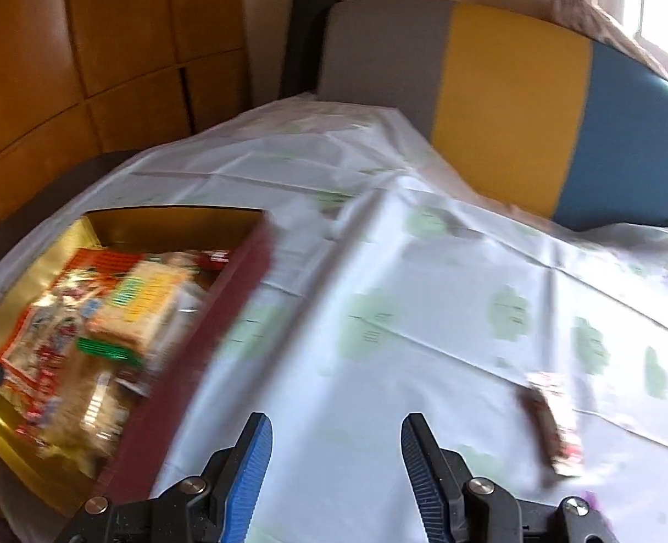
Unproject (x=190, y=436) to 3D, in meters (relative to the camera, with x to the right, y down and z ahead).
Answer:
(-0.096, 0.105, 0.188)

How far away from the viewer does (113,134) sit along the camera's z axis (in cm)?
83.6

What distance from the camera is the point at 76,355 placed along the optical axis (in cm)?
20.1

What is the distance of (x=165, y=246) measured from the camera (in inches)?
13.26

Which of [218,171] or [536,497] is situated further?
[218,171]

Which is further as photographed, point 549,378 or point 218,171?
point 218,171

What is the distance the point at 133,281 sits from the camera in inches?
8.78

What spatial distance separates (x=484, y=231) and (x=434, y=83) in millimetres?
632

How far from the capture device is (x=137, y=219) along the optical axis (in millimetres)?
329

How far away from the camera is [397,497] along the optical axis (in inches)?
6.23

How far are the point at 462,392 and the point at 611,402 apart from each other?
14.9 centimetres

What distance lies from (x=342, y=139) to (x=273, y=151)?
11.6 centimetres

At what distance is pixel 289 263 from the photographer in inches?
12.11

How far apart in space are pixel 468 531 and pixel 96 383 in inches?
8.52

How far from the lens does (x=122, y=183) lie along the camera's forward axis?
51.5cm

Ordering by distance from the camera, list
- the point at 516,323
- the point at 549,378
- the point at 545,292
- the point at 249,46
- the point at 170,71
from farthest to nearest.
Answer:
the point at 249,46 > the point at 170,71 > the point at 545,292 > the point at 516,323 > the point at 549,378

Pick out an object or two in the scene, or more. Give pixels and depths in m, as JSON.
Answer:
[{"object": "small wrapped snack", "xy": [555, 423], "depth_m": 0.178}]

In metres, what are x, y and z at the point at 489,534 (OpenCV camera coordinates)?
(0.035, 0.056, 0.051)
